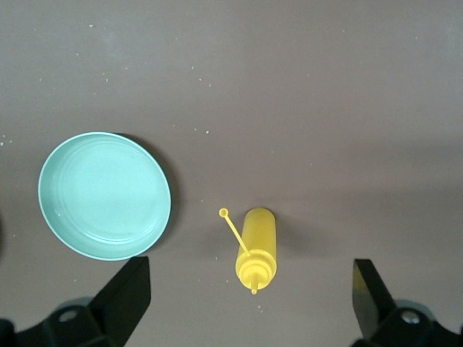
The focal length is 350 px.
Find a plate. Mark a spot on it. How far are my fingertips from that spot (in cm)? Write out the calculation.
Where the fingertips would meet: at (255, 266), depth ≈ 16.4 cm
Plate: at (102, 188), depth ≈ 53.0 cm
Ahead = object depth - fingertip depth = 53.0 - 16.4 = 36.6 cm
Right of the fingertips ≈ -25.8 cm
Down from the fingertips ≈ 1.4 cm
Distance = √(ahead² + right² + down²) = √(36.6² + (-25.8)² + 1.4²) = 44.8 cm
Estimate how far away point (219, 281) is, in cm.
55.7
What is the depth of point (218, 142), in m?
0.519
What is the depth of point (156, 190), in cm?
52.5
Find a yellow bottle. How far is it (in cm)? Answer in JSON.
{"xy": [256, 253], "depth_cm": 39.7}
